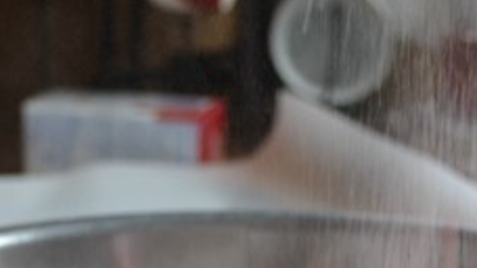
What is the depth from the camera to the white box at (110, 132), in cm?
149.8
